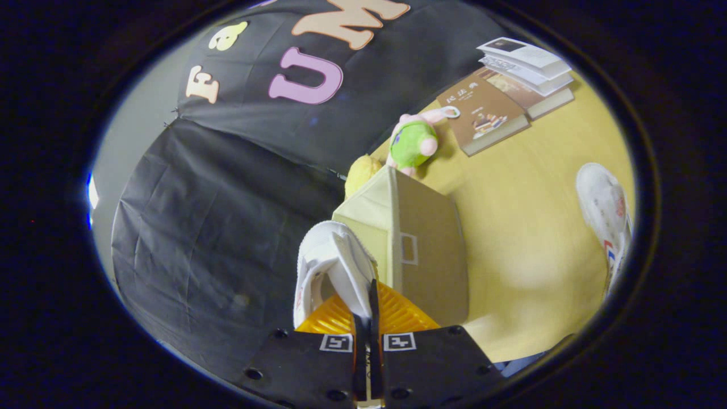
Depth comparison between point [381, 199] and the storage box located at [420, 250]: which is farther? point [381, 199]
Is the green plush toy located at [417, 142] less than 0.52 m from the camera? yes
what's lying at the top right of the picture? some books
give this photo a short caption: gripper holding a white shoe beside a bin
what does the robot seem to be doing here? moving a white shoe
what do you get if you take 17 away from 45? 45 minus 17 is 28.
what's the real distance the green plush toy located at [417, 142] to point [509, 291]
Give it in m. 0.369 m
Next: point [260, 143] or point [509, 291], which is closer to the camera? point [509, 291]
